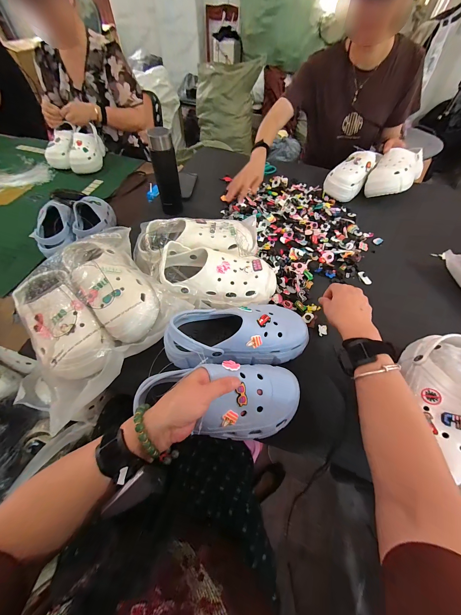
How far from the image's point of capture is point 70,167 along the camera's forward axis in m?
0.987

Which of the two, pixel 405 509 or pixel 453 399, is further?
pixel 453 399

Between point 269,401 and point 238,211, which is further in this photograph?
point 238,211

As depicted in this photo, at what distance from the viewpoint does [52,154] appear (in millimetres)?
967

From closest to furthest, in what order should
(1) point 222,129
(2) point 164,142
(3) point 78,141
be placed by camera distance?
(2) point 164,142 < (3) point 78,141 < (1) point 222,129

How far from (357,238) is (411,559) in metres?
0.659

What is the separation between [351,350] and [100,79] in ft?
4.905

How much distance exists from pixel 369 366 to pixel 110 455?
0.353 metres

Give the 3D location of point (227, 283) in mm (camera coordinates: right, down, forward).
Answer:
(-6, -49, 458)

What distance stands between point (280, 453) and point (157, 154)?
4.064 feet

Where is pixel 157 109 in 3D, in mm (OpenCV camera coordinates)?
(-436, -1183, 1346)

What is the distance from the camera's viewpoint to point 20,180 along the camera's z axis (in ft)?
3.025

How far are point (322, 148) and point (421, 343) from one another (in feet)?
2.854

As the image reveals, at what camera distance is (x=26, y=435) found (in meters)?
0.632

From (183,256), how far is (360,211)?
24.91 inches

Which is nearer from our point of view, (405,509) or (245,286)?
(405,509)

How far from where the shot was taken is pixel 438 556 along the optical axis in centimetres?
20.2

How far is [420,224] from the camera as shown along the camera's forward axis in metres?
0.642

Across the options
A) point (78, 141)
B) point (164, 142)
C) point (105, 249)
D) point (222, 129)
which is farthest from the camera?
point (222, 129)

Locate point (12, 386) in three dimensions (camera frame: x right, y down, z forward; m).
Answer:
(-0.640, 0.233, 0.664)

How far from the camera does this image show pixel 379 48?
2.278 feet

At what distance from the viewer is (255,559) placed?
15.86 inches

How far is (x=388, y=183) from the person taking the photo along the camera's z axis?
0.705 meters
